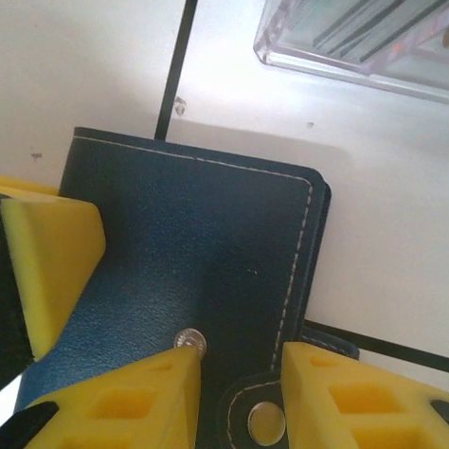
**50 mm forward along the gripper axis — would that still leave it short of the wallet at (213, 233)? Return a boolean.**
False

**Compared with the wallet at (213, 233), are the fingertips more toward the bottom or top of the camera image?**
Bottom

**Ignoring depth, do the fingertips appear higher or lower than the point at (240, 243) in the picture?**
Lower

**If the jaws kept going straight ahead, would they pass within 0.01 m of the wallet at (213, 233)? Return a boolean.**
False

